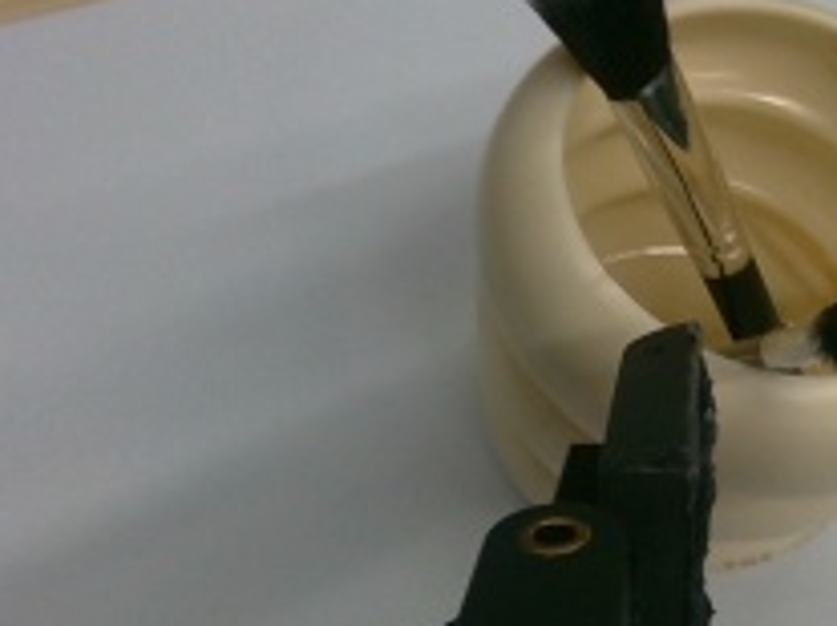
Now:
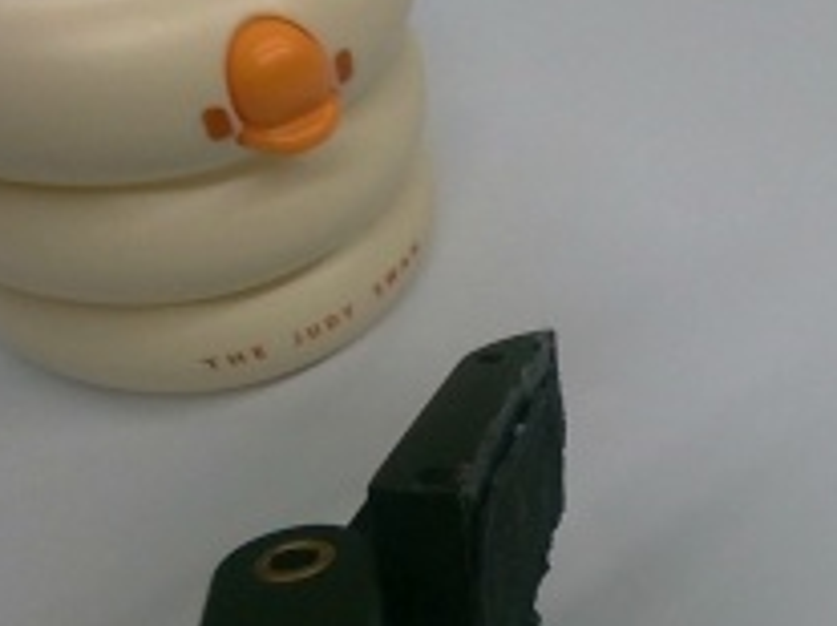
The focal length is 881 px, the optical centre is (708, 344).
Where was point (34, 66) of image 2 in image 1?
[798, 433]
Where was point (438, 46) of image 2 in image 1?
out of view
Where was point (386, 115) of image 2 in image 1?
out of view
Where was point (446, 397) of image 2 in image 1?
on the gripper
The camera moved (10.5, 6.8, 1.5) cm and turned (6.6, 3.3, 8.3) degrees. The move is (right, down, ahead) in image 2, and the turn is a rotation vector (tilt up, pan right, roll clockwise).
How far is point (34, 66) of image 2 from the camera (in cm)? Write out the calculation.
Match in image 1: (798, 433)
Lens distortion: small
Without the rotation = (798, 433) rotated by (-6.6, -3.3, -8.3) degrees = (768, 526)
Shift in x = 768 - 34 = 734 px
Pixels from centre = 768 - 708 = 60 px
Depth = (focal length * move right - pixels from centre * move ahead) / shift = (881 * 10.5 - 60 * 1.5) / 734 = (9250.5 - 90) / 734 = 9160.5 / 734 = 12.5 cm
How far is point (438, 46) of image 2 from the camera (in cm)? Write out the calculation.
Match in image 1: out of view, so can't triangulate
Depth by eye: about 27.8 cm
